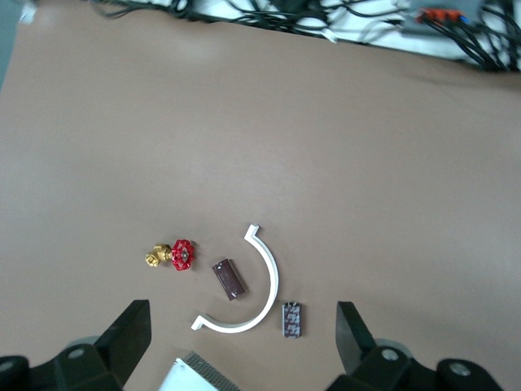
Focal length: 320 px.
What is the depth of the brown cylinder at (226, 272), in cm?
49.2
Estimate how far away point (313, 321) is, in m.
0.488
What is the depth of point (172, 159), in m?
0.566
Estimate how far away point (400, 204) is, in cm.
46.7
